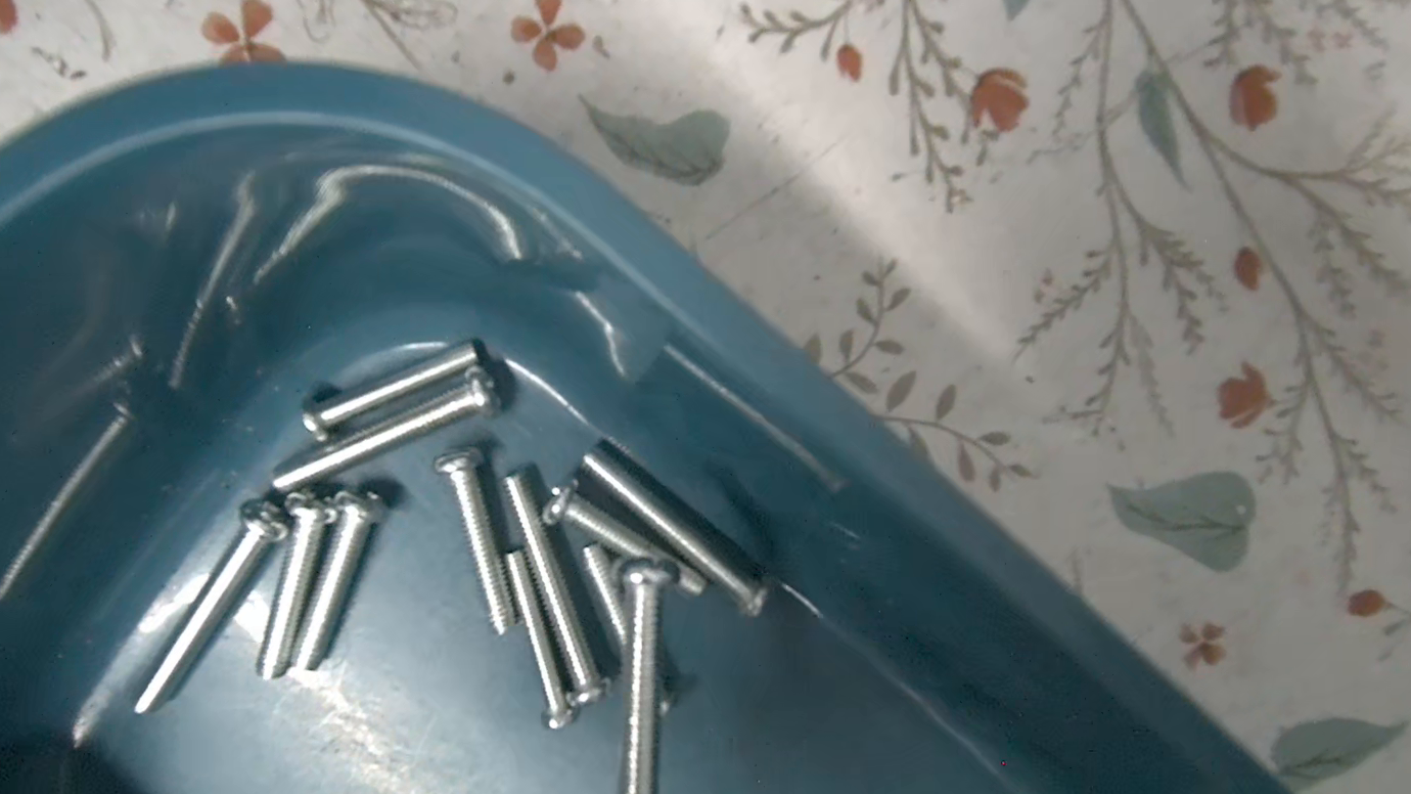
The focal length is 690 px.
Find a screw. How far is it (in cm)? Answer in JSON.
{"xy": [463, 462], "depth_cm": 12.6}
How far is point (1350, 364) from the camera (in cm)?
14.6
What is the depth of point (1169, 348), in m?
0.143
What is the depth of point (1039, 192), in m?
0.138
